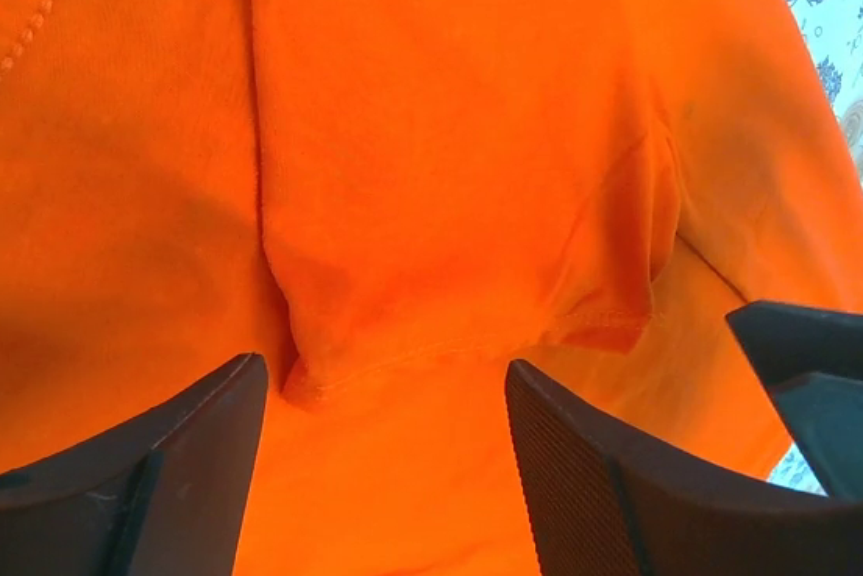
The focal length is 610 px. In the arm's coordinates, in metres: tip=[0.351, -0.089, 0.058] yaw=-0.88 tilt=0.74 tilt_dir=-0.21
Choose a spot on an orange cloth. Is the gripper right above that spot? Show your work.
Orange cloth: pixel (395, 158)
Spot straight below the gripper: (316, 322)
Offset right in the picture ~ 0.028 m
Offset up in the picture ~ 0.042 m
Picture right, in the arm's axes = (cos(yaw), sin(yaw)) = (cos(-0.88), sin(-0.88)) = (0.637, -0.771)
Picture up, in the arm's axes = (-sin(yaw), cos(yaw)) = (0.771, 0.637)
Move = offset right * picture right + offset up * picture up = 0.028 * (0.637, -0.771) + 0.042 * (0.771, 0.637) = (0.050, 0.005) m
New position = tip + move = (0.351, -0.089) + (0.050, 0.005) = (0.401, -0.084) m
Length of the move = sqrt(0.050**2 + 0.005**2) = 0.050 m
Lined up (within 0.02 m)? 0.050 >= 0.02, so no
